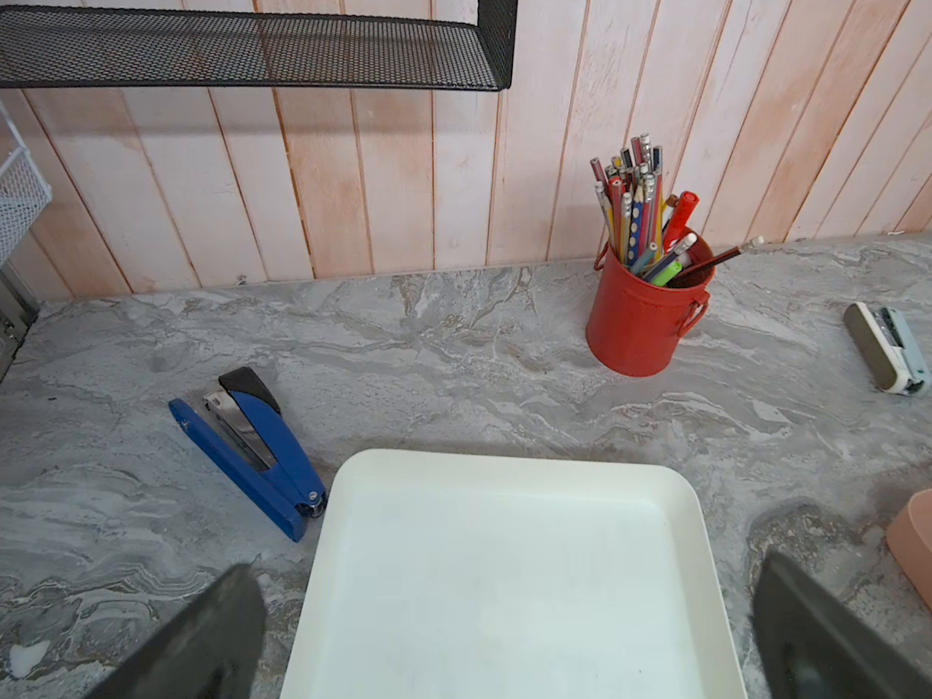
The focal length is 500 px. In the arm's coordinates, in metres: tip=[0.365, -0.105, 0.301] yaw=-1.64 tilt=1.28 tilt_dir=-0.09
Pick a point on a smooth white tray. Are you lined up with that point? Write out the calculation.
Smooth white tray: at (502, 518)
Going straight down, the gripper lands: below the picture
Error right in the picture ≈ 0.017 m
Error up in the picture ≈ 0.132 m
Picture right, in the arm's axes = (cos(yaw), sin(yaw)) = (cos(-1.64), sin(-1.64)) = (-0.069, -0.998)
Picture up, in the arm's axes = (-sin(yaw), cos(yaw)) = (0.998, -0.069)
Move = error right × picture right + error up × picture up = 0.017 × (-0.069, -0.998) + 0.132 × (0.998, -0.069) = (0.131, -0.026) m
Goal = tip + move = (0.365, -0.105) + (0.131, -0.026) = (0.496, -0.131) m
Length of the move = √(0.131² + (-0.026)²) = 0.134 m
Lined up (within 0.02 m)? 0.134 ≥ 0.02, so no
